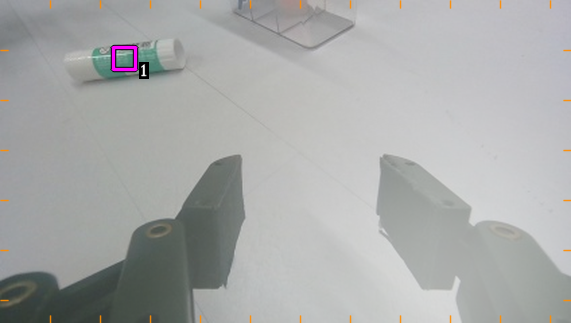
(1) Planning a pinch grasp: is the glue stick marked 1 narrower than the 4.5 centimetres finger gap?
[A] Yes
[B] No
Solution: A
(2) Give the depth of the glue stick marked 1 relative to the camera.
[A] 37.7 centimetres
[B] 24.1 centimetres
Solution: B
